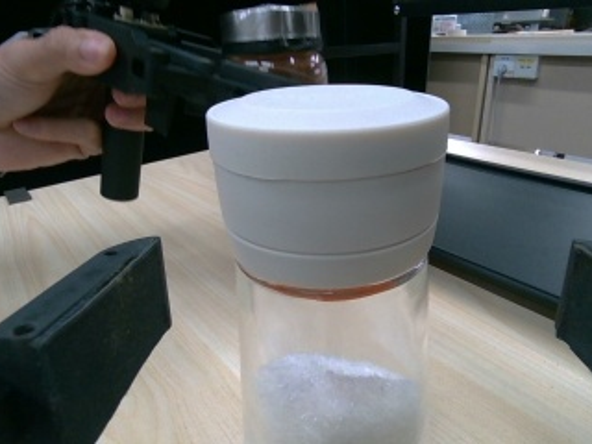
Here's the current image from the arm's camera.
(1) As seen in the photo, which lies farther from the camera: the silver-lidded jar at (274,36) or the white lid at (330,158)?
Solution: silver-lidded jar
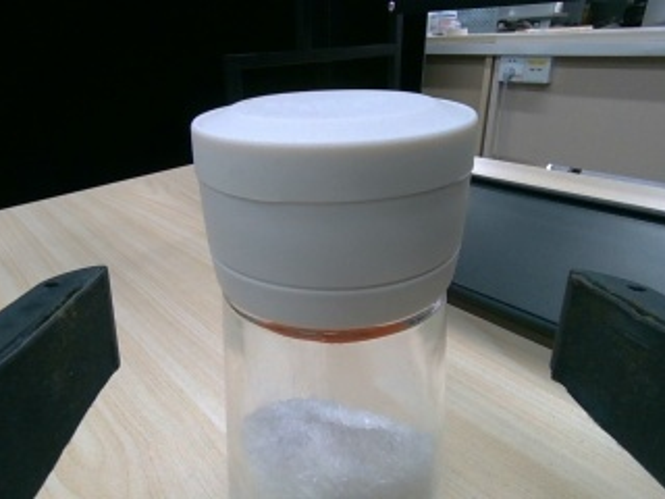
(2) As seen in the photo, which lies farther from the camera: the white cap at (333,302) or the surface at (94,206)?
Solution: surface at (94,206)
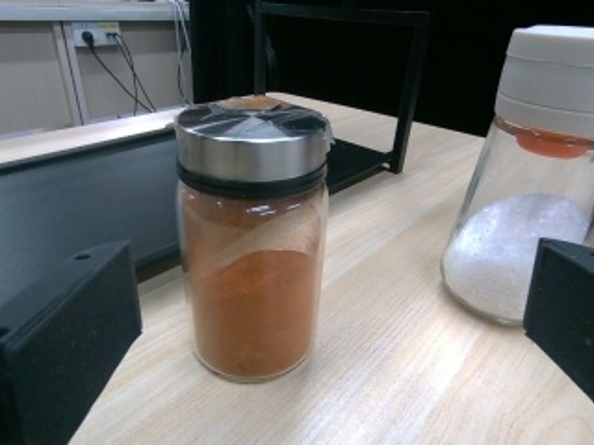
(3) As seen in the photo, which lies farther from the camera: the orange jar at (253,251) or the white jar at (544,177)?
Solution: white jar
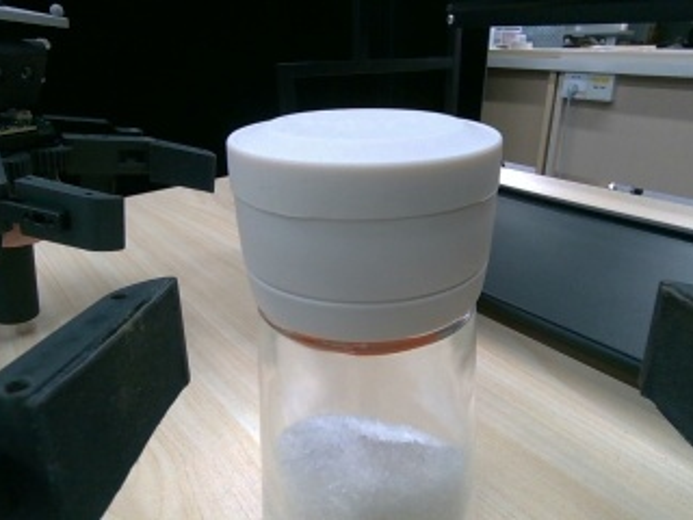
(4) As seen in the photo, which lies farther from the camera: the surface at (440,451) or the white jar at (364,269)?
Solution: surface at (440,451)
